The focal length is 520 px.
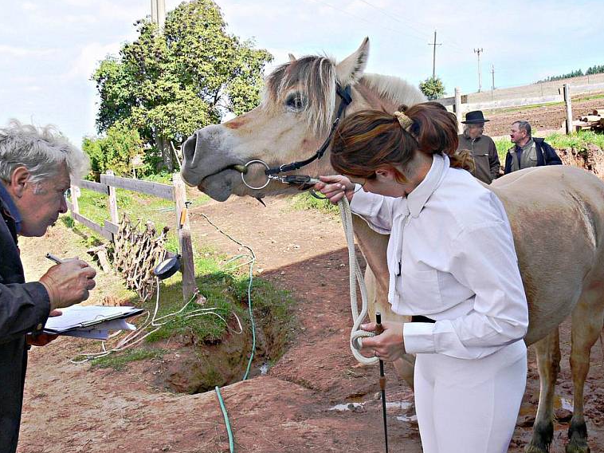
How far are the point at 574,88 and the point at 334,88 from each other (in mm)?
13090

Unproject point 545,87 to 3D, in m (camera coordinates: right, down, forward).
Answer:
(20.61, -11.78, 43.61)

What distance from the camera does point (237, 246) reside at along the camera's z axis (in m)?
9.69

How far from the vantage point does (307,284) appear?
744 cm

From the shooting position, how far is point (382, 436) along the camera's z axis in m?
3.54

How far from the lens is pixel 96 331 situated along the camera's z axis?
6.89 ft

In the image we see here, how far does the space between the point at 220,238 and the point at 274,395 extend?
6.57m

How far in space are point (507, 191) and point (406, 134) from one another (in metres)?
1.62

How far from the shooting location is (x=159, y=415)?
4052mm

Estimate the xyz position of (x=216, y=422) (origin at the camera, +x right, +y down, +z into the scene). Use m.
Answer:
(-0.63, 1.44, 3.82)

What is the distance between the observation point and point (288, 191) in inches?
98.1

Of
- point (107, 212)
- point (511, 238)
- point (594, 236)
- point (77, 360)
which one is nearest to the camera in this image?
point (511, 238)

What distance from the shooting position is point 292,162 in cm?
244

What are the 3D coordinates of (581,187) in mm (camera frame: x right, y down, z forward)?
(1833, -259, 3383)

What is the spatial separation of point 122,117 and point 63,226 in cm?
1392

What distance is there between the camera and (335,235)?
10031 mm

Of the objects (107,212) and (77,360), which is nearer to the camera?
(77,360)

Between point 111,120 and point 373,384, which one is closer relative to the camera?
point 373,384

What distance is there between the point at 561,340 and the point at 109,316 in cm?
444

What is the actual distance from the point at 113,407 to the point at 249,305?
8.58ft

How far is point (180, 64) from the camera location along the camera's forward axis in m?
22.6

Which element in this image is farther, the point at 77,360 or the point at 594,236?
the point at 77,360

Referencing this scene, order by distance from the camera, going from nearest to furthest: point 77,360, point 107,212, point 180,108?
point 77,360, point 107,212, point 180,108
